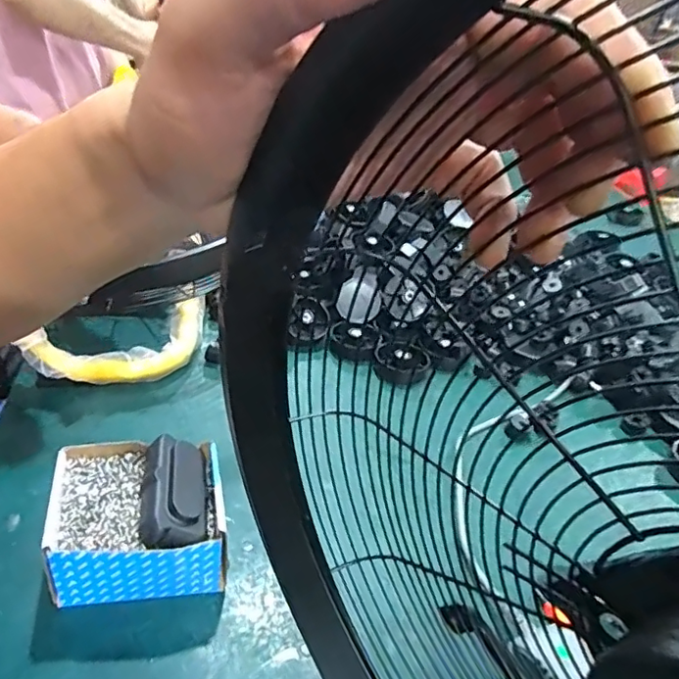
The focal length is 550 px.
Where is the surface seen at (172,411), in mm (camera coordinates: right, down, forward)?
(-190, 80, 595)

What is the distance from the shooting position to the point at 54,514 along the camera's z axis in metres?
0.380

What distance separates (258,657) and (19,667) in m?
0.170

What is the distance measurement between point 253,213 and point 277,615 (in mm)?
338

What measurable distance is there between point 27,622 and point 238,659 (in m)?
0.162

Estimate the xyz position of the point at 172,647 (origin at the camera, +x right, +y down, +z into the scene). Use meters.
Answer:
(-0.123, 0.228, 0.373)

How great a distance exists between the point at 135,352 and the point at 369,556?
391 mm

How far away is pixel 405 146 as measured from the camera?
18.6cm

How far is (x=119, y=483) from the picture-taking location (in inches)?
16.74

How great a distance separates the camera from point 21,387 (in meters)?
0.582

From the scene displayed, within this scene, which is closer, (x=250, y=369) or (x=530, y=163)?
(x=530, y=163)

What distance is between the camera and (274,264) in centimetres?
22.9

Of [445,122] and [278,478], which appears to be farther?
[278,478]

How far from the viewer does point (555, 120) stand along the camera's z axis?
0.195 metres

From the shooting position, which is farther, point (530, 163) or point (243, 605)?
point (243, 605)

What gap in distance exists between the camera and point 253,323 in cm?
25.5

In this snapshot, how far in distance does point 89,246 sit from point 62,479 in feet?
0.879

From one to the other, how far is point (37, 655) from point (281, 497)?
0.220m

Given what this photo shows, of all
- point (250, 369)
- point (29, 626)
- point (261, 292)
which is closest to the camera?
point (261, 292)

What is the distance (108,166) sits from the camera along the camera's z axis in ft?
0.615

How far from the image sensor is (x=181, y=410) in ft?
1.967

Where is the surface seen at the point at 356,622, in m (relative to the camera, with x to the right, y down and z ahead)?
(0.010, 0.185, 0.348)

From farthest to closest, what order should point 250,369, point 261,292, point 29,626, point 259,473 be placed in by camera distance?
point 29,626
point 259,473
point 250,369
point 261,292
